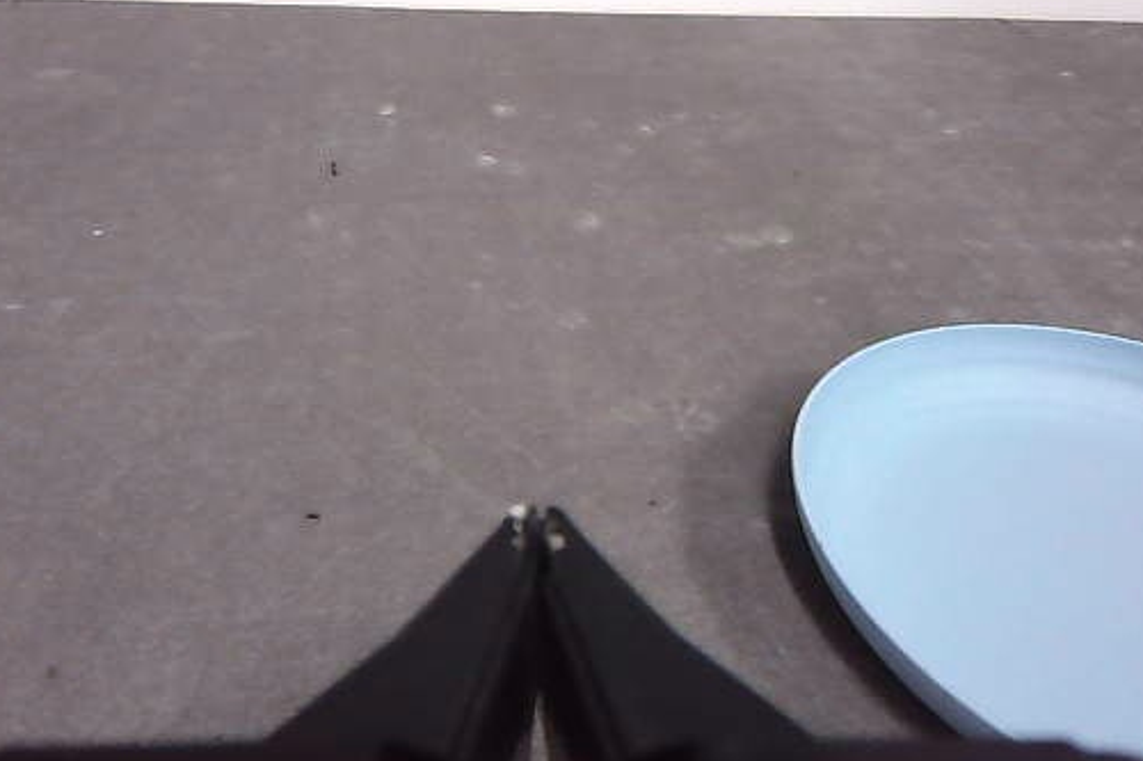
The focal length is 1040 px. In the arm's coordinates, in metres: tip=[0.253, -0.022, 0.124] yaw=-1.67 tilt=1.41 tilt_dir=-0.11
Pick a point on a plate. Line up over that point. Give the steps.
Plate: pixel (1025, 497)
Going straight down, the gripper lands: below the image
Gap right in the image ≈ 0.159 m
Gap up in the image ≈ 0.153 m
Image right, in the arm's axes = (cos(yaw), sin(yaw)) = (cos(-1.67), sin(-1.67)) = (-0.099, -0.995)
Image up, in the arm's axes = (-sin(yaw), cos(yaw)) = (0.995, -0.099)
Move = gap right * image right + gap up * image up = 0.159 * (-0.099, -0.995) + 0.153 * (0.995, -0.099) = (0.136, -0.173) m
New position = tip + move = (0.253, -0.022) + (0.136, -0.173) = (0.389, -0.195) m
Length of the move = sqrt(0.136^2 + (-0.173)^2) = 0.220 m
Lined up to begin with (within 0.02 m)? 0.220 >= 0.02, so no
